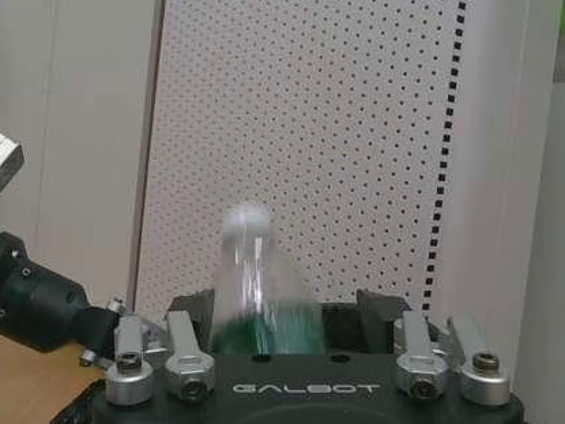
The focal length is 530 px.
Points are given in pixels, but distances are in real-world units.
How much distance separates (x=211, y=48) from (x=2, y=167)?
501mm

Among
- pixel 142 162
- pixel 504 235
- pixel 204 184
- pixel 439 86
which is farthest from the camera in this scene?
pixel 142 162

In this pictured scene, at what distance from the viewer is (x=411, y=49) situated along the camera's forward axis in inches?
23.00

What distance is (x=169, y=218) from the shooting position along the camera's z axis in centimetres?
86.4

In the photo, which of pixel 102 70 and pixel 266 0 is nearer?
pixel 266 0

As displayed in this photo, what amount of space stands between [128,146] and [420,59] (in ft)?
1.973

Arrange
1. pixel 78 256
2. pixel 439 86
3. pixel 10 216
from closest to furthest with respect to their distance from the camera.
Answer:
pixel 439 86, pixel 78 256, pixel 10 216

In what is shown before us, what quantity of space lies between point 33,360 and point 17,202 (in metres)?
0.397

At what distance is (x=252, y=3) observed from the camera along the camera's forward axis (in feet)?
2.423

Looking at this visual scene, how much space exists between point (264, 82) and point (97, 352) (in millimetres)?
481

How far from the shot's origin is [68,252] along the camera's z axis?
1133 mm

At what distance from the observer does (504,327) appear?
729 mm

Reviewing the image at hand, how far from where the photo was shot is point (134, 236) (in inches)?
39.01

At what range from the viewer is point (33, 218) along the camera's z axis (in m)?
1.248

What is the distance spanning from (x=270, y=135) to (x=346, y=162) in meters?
0.129

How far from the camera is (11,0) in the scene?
4.358 feet

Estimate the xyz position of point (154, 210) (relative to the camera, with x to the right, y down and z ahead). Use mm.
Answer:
(-216, -3, 891)

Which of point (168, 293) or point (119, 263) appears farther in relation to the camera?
point (119, 263)

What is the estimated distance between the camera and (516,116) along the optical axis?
64.8 centimetres

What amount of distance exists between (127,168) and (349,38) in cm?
52.7

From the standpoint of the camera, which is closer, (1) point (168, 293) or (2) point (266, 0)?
(2) point (266, 0)

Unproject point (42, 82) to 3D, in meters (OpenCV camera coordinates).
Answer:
(-0.565, -0.305, 1.219)

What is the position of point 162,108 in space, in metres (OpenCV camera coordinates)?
(-0.201, -0.173, 0.878)
